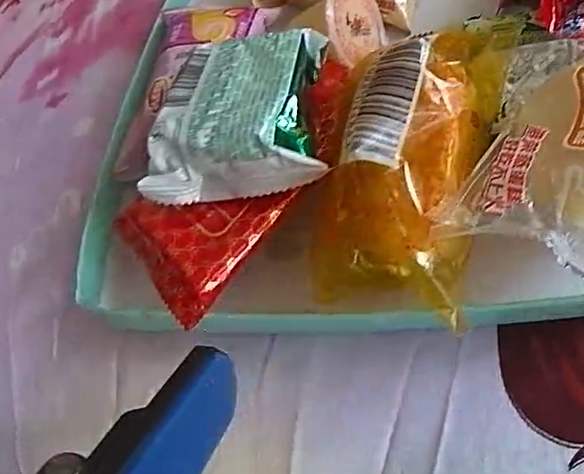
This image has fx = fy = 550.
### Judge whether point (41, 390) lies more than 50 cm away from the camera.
No

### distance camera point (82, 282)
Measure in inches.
About 8.6 in from the camera.

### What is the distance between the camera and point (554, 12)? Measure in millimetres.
It's roughly 187 mm from the lens.

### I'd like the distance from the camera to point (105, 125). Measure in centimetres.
Somewhere near 30.1 cm.

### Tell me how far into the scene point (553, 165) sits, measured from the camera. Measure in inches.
About 5.5 in.

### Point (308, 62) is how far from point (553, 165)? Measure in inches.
That's roughly 4.1 in.

